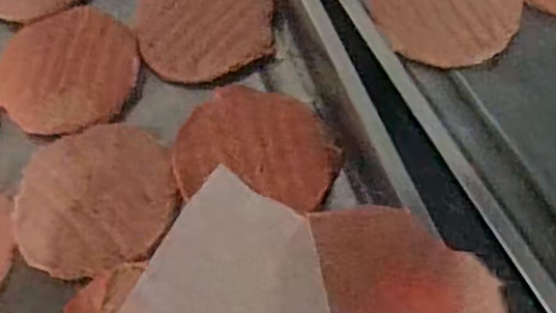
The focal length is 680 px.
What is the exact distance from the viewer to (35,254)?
467 mm

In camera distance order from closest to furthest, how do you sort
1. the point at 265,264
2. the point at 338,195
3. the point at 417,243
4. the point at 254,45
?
the point at 265,264 < the point at 417,243 < the point at 338,195 < the point at 254,45

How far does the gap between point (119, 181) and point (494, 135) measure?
0.869 feet

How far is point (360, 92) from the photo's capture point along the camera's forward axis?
45.5 centimetres

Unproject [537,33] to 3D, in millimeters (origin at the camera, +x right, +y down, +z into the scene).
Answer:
(198, -94, 510)

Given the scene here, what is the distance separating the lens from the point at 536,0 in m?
0.52

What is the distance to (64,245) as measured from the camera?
0.47m

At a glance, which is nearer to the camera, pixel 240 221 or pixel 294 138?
pixel 240 221

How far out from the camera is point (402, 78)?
46.0 cm

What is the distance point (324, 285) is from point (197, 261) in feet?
0.17

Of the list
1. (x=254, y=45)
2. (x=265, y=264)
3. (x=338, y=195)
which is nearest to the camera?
(x=265, y=264)

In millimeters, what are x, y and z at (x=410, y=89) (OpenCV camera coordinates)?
(90, -45, 455)

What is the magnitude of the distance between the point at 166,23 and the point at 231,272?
323 millimetres

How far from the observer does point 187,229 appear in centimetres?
26.2

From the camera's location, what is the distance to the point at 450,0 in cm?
50.1

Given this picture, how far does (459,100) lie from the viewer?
0.49 m

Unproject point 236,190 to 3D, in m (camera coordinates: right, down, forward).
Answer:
(-0.016, 0.013, 0.274)

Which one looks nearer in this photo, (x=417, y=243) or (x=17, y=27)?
(x=417, y=243)

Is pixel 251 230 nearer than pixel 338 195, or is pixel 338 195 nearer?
pixel 251 230

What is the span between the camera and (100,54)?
528mm

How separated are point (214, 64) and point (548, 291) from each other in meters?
0.28

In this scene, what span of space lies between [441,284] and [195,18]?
1.069ft

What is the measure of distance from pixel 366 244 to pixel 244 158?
20.1 centimetres
